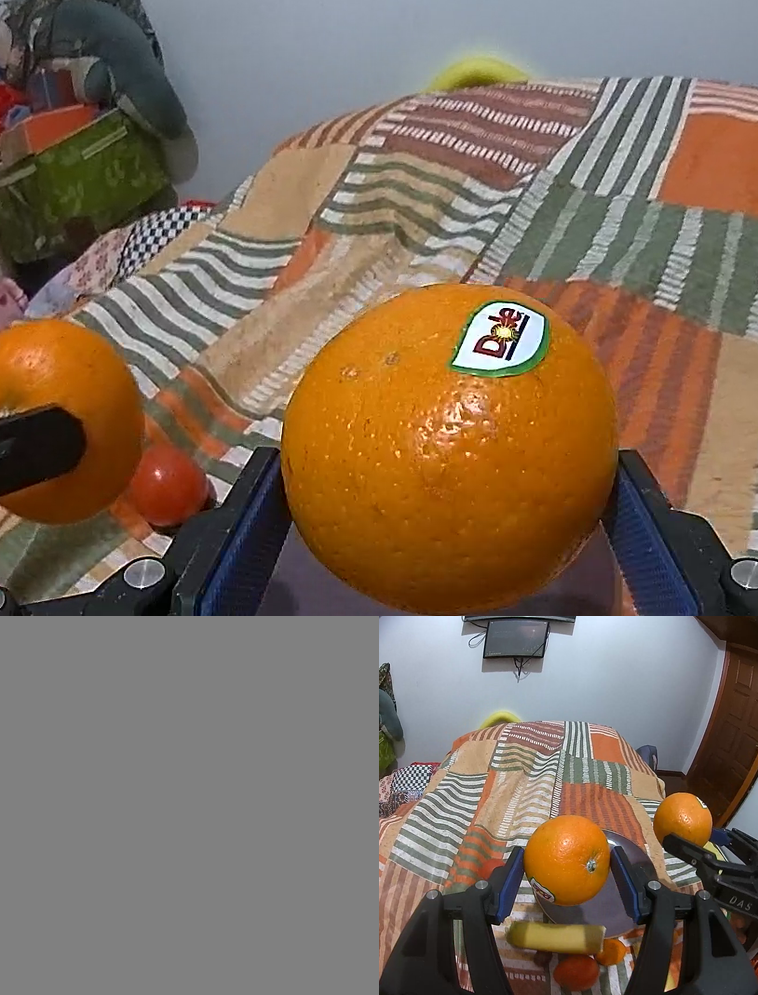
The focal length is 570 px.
[INFO] camera proximity the spot at pixel x=328, y=493 vs the striped patchwork blanket at x=646, y=224: the spot at pixel x=328, y=493
[INFO] camera depth of the spot at pixel x=3, y=224: 1.402 m
[INFO] depth to the tomato at x=169, y=484: 0.290 m
[INFO] the spot at pixel x=150, y=19 or the spot at pixel x=454, y=579 in front: the spot at pixel x=454, y=579
[INFO] camera range to the spot at pixel x=677, y=355: 0.317 m
[INFO] the spot at pixel x=260, y=92 depth (from camera): 1.460 m
[INFO] estimated depth of the spot at pixel x=65, y=333: 0.152 m
